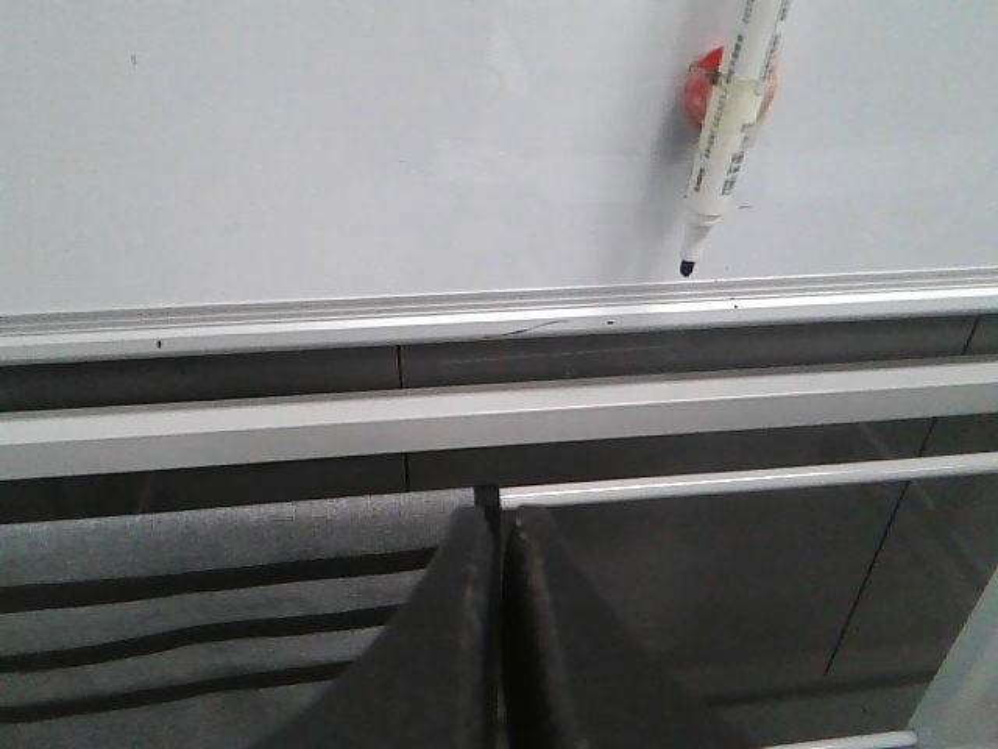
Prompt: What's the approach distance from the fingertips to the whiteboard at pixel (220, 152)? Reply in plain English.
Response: Measured along the approach axis, the fingertips are short of the whiteboard at pixel (220, 152) by 6.1 inches.

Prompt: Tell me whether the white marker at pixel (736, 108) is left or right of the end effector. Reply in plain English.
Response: Relative to the gripper, the white marker at pixel (736, 108) is on the right.

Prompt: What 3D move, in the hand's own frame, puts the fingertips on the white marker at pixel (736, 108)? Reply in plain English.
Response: In the gripper's own frame, the offset from the fingertips to the white marker at pixel (736, 108) is 2.9 inches to the right, 2.2 inches up and 5.6 inches forward.

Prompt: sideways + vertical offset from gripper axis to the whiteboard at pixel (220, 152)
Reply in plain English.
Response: To line the gripper up with the whiteboard at pixel (220, 152) in its own frame, it should move 3.4 inches to the left and 1.7 inches up.

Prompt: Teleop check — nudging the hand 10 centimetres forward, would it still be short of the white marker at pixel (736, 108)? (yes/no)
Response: yes

